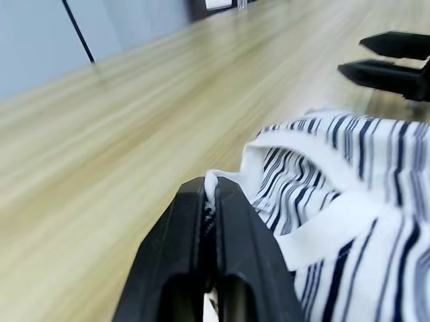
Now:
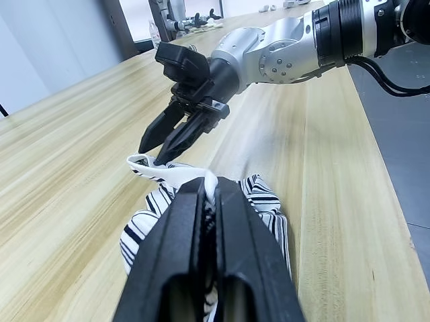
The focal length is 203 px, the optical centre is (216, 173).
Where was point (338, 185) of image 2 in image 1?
out of view
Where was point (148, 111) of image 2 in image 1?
[246, 61]
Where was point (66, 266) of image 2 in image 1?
hidden
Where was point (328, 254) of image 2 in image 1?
out of view
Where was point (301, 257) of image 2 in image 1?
out of view
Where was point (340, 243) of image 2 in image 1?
out of view
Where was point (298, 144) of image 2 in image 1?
out of view
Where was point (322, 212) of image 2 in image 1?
out of view
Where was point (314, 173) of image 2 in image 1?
out of view
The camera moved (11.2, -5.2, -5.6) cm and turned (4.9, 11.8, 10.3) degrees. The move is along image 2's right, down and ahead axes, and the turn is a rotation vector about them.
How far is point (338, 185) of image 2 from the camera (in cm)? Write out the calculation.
In image 1: out of view, so can't triangulate
Estimated depth ≈ 25.7 cm
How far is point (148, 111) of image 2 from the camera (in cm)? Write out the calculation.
In image 1: (246, 61)
Lens distortion: small
With the camera's turn undone = (246, 61) rotated by (-4.9, -11.8, -10.3) degrees = (186, 83)
Disparity in x = 186 − 148 = 38 px
Pixels from centre = 186 − 216 = -30 px
Depth = (focal length × move right − pixels from centre × move ahead) ÷ disparity = (203 × 11.2 − (-30) × (-5.6)) ÷ 38 = (2273.6 − 168) ÷ 38 = 2105.6 ÷ 38 = 55.4 cm
